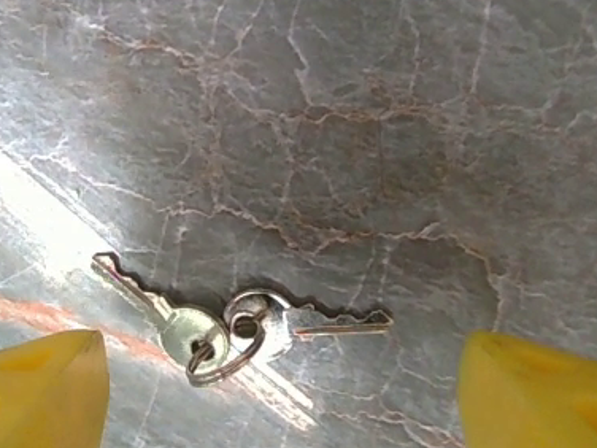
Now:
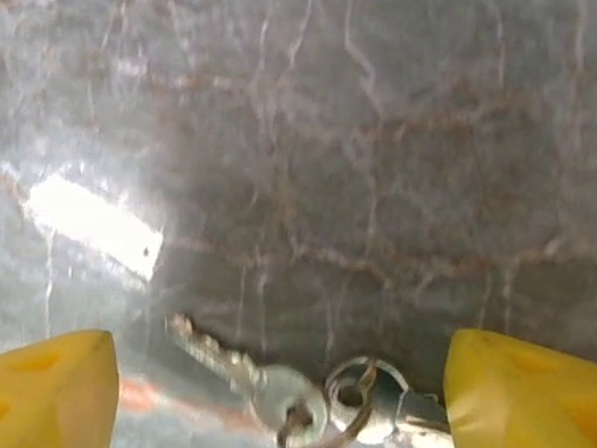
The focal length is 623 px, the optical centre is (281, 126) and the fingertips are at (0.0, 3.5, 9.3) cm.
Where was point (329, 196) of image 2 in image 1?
[252, 164]
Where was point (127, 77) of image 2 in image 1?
[84, 31]
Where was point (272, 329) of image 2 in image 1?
[184, 272]
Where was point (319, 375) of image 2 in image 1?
[221, 311]
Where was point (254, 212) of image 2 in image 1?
[184, 169]
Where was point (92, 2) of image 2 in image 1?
out of view
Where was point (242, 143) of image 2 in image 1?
[183, 108]
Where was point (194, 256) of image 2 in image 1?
[122, 201]
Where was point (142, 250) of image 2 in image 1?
[74, 189]
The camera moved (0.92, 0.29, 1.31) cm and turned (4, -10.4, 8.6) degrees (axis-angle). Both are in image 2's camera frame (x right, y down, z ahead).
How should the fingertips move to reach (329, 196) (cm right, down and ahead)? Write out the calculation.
Match in image 1: (252, 164)
Lens distortion: small
Without the rotation = (252, 164) rotated by (-4, 10.4, -8.6) degrees = (375, 204)
Shift in x = 375 - 329 = 46 px
Pixels from centre = 375 - 281 = 94 px
Depth = (focal length × move right - pixels from centre × move ahead) / shift = (623 × 0.92 - 94 × 1.31) / 46 = (573.16 - 123.14) / 46 = 450.02 / 46 = 9.8 cm
Right of the camera = (x - centre x) × depth / focal length = (329 - 281) × 9.8 / 623 = 0.8 cm
Down from the camera = (y - centre y) × depth / focal length = (196 - 126) × 9.8 / 623 = 1.1 cm
From the fingertips = (right, down, depth) - fingertips = (0.8, 1.1, 9.8) - (0.0, 3.5, 9.3) = (0.8, -2.4, 0.5) cm
Between the fingers? no
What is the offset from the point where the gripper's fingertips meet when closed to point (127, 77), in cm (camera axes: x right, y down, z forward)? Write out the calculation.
Match in image 1: (84, 31)
Lens distortion: small
Without the rotation = (84, 31) rotated by (-4, 10.4, -8.6) degrees = (195, 99)
Shift in x = 195 - 127 = 68 px
Pixels from centre = 195 - 281 = -86 px
Depth = (focal length × move right - pixels from centre × move ahead) / shift = (623 × 0.92 - (-86) × 1.31) / 68 = (573.16 - (-112.66)) / 68 = 685.82 / 68 = 10.1 cm
Right of the camera = (x - centre x) × depth / focal length = (127 - 281) × 10.1 / 623 = -2.5 cm
Down from the camera = (y - centre y) × depth / focal length = (77 - 126) × 10.1 / 623 = -0.8 cm
From the fingertips = (right, down, depth) - fingertips = (-2.5, -0.8, 10.1) - (0.0, 3.5, 9.3) = (-2.5, -4.3, 0.8) cm
Between the fingers? no
